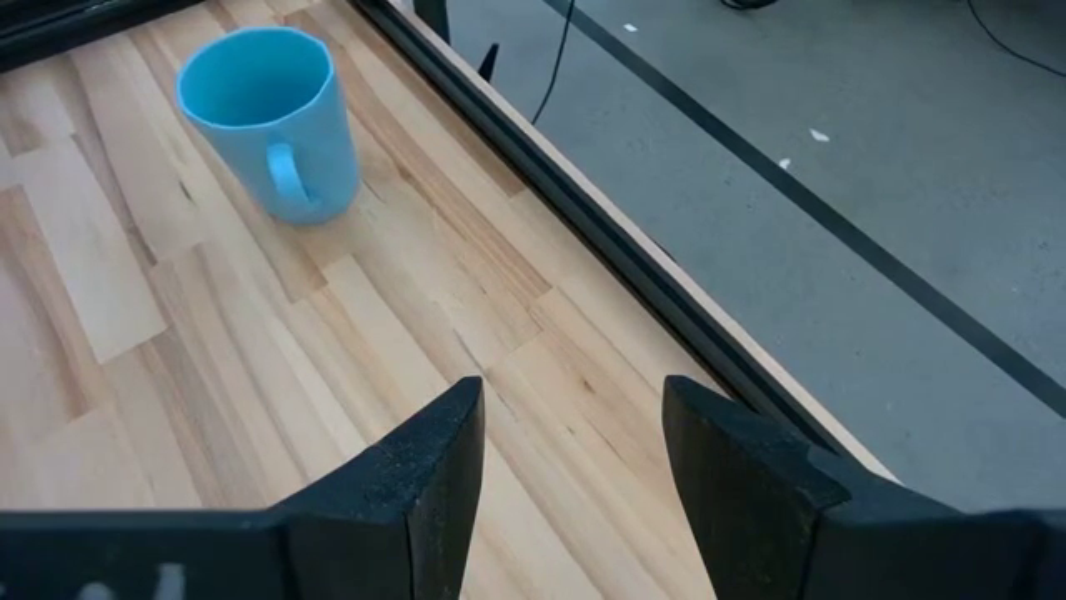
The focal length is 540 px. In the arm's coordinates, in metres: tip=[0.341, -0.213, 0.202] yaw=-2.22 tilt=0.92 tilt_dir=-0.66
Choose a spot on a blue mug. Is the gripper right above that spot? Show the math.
Blue mug: pixel (260, 99)
Spot straight below the gripper: (549, 545)
Offset right in the picture ≈ -0.192 m
Offset up in the picture ≈ 0.263 m
Picture right, in the arm's axes = (cos(yaw), sin(yaw)) = (cos(-2.22), sin(-2.22)) = (-0.605, -0.797)
Picture up, in the arm's axes = (-sin(yaw), cos(yaw)) = (0.797, -0.605)
Move = offset right × picture right + offset up × picture up = -0.192 × (-0.605, -0.797) + 0.263 × (0.797, -0.605) = (0.326, -0.006) m
New position = tip + move = (0.341, -0.213) + (0.326, -0.006) = (0.667, -0.219) m
Length of the move = √(0.326² + (-0.006)²) = 0.326 m
Lined up (within 0.02 m)? 0.326 ≥ 0.02, so no
